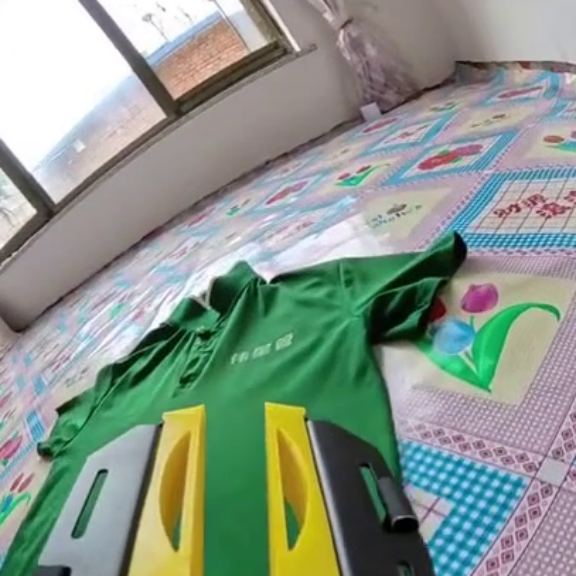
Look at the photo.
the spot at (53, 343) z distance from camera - 4 ft
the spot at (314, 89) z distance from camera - 5 ft
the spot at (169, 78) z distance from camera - 6 ft
